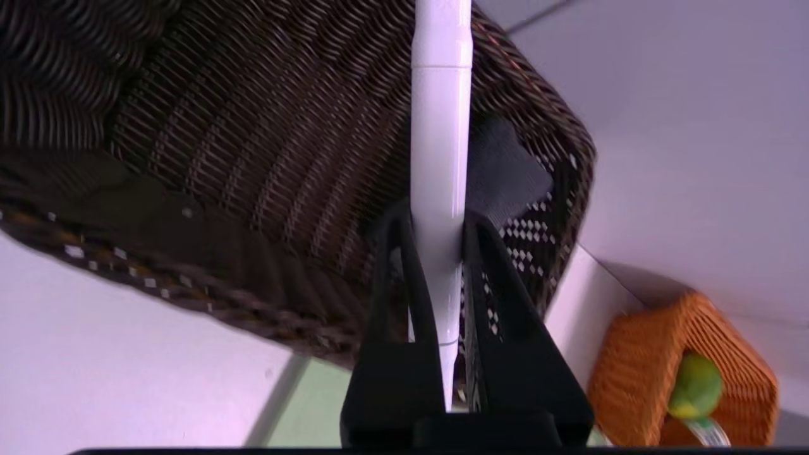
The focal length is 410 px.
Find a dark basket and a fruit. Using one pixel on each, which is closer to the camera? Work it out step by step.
Dark basket: at (221, 158), depth ≈ 24.7 cm
Fruit: at (694, 385), depth ≈ 45.7 cm
Depths: 24.7 < 45.7
Closer: dark basket
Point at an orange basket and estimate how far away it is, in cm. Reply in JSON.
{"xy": [644, 373], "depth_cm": 39.6}
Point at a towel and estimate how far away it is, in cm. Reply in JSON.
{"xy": [506, 170], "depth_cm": 26.1}
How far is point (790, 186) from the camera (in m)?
0.247
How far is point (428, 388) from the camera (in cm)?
7.6
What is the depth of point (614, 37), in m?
0.210
